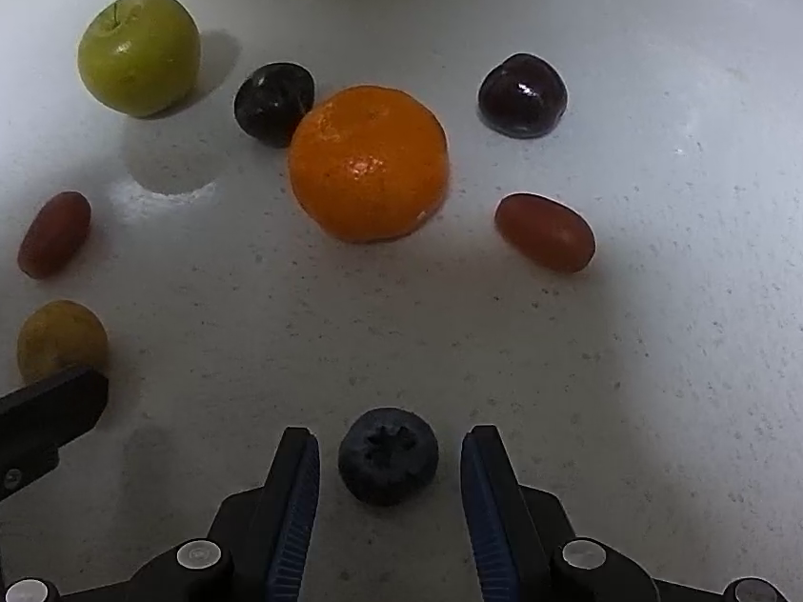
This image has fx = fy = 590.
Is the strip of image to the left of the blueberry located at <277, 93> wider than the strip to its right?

no

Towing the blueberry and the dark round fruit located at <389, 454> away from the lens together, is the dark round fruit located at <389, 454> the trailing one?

yes

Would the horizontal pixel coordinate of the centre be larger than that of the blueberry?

yes

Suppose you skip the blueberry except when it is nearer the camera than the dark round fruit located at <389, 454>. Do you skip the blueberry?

yes

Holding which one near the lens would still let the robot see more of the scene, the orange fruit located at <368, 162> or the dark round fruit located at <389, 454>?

the dark round fruit

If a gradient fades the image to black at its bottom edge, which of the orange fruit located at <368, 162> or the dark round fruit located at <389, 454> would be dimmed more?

the dark round fruit

